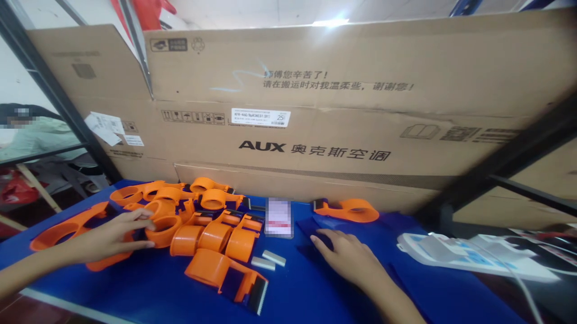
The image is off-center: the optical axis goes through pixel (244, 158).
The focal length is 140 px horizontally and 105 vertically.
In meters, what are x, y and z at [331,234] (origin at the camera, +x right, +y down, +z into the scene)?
(0.199, 0.230, 0.329)

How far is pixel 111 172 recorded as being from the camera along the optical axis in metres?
0.630

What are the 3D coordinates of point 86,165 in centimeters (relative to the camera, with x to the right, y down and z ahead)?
(-124.8, 6.7, 113.5)

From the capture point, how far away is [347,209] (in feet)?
1.423

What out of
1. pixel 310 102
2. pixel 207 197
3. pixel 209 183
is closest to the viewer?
pixel 310 102

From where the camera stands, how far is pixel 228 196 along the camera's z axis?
0.482 m

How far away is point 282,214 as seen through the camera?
482mm

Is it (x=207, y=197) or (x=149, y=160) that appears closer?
(x=207, y=197)

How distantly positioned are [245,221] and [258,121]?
1.197ft

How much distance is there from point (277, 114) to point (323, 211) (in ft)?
1.344

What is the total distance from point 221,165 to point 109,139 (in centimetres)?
42.0

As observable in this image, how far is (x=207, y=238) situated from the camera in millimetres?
317

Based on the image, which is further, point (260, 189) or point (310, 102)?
point (260, 189)

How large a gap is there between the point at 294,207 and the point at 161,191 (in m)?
0.449

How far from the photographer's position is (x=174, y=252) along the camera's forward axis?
307 millimetres

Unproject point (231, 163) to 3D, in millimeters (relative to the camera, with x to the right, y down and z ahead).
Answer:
(-41, 21, 468)

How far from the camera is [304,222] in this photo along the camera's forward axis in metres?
0.424

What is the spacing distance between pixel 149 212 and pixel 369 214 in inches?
23.78

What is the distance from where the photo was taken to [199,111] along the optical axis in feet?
1.246

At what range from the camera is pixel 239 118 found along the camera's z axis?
0.371 meters

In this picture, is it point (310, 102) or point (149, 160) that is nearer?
point (310, 102)

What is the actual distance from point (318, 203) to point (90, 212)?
2.291ft

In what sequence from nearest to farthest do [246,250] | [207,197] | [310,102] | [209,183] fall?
[246,250] → [310,102] → [207,197] → [209,183]
